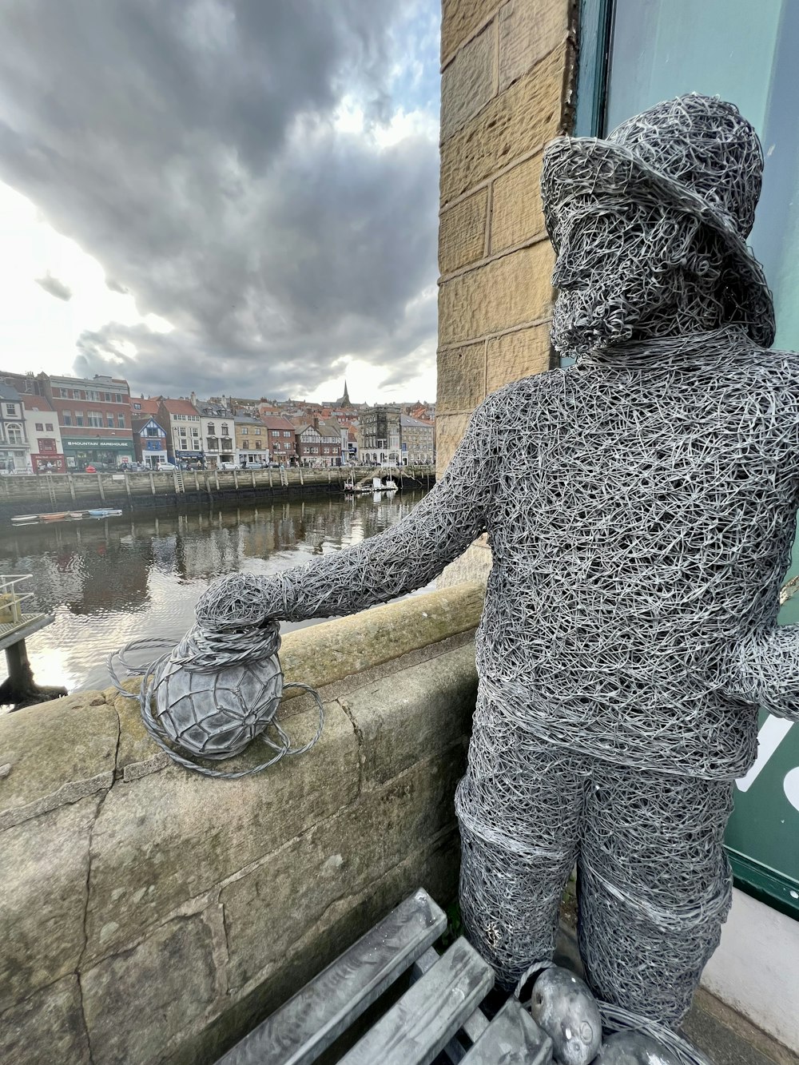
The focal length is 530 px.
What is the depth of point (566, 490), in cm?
83.2
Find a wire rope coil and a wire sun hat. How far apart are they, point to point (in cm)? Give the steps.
Wire rope coil: at (213, 694), depth ≈ 84.9 cm
Wire sun hat: at (677, 178), depth ≈ 70.9 cm
Difference across the image ≈ 98.9 cm
Depth difference = 84.9 - 70.9 = 14.0 cm
Total distance = sqrt(difference across the image^2 + depth difference^2) = sqrt(98.9^2 + 14.0^2) = 99.9 cm
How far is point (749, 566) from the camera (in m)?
0.75
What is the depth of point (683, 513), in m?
0.75
